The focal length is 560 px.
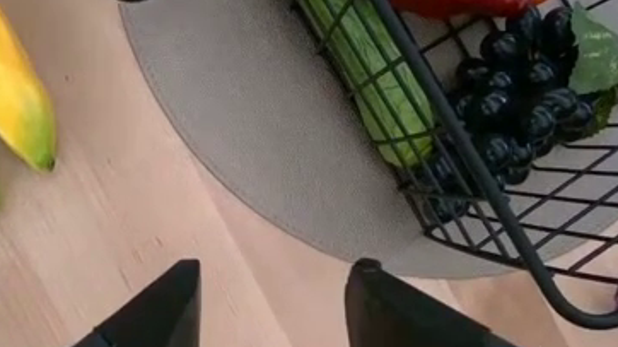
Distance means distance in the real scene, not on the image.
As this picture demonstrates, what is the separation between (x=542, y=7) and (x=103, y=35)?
25.5cm

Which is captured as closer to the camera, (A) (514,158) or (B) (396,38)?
(B) (396,38)

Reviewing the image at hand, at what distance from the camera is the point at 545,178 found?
0.340 m

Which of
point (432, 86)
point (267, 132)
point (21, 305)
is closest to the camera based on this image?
point (432, 86)

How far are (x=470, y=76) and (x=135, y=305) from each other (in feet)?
0.862

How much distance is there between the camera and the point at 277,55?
0.299 meters

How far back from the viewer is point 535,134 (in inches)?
10.72

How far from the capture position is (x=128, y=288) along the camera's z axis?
0.264m

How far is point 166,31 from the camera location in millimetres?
282

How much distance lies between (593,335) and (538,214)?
0.077 meters

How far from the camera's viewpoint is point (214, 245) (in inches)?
11.01

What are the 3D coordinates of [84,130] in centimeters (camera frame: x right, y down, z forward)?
(-11.3, -2.2, 26.5)

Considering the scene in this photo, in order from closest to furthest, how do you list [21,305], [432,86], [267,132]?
1. [432,86]
2. [21,305]
3. [267,132]

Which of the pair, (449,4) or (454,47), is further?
(454,47)

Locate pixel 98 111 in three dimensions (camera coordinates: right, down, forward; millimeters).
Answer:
(-107, -31, 268)

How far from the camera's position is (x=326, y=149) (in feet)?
0.991

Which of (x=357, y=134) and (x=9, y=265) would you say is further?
(x=357, y=134)

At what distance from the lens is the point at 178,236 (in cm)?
27.4

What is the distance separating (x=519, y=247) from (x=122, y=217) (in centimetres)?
17.9

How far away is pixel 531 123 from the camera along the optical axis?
0.271 meters

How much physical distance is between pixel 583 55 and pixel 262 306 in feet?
0.658

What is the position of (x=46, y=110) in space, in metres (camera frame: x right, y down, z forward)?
(-0.120, -0.029, 0.241)

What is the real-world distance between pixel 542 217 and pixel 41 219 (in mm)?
273
